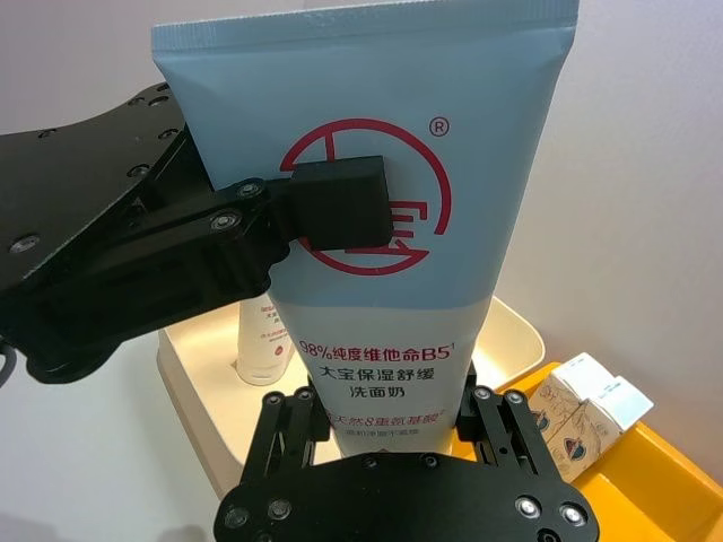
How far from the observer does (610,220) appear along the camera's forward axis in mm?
405

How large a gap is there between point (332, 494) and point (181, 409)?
0.307 m

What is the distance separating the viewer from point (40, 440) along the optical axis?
1.136ft

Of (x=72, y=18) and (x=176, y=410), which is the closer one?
(x=176, y=410)

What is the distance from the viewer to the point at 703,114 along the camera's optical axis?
0.338m

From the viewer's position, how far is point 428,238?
0.318ft

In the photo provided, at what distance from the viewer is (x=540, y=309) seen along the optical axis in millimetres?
477

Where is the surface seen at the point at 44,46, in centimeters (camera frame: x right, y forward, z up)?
(-39.0, 53.9, 27.5)

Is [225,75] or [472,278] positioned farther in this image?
[472,278]

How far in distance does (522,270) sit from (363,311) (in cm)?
41.3

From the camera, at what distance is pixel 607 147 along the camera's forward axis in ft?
1.298

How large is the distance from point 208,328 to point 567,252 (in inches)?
14.82

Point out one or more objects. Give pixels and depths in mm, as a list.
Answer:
- pale-blue-and-white squeeze tube [416, 271]: 103 mm

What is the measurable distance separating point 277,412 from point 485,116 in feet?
0.363

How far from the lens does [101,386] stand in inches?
15.49

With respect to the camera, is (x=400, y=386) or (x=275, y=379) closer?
(x=400, y=386)

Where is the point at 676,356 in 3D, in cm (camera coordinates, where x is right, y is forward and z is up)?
(27.1, 38.1, -7.4)

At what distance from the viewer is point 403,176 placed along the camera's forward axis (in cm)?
8.8
